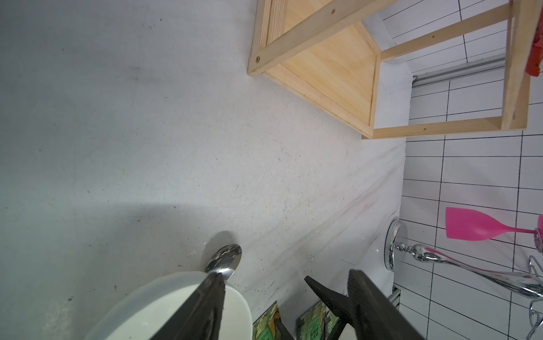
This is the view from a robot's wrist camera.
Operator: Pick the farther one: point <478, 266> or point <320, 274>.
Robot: Point <478, 266>
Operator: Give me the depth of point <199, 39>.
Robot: ~0.184m
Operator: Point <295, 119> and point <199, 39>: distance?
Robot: ~0.147m
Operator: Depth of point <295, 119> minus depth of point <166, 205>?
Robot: ~0.108m
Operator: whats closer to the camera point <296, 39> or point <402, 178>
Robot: Point <296, 39>
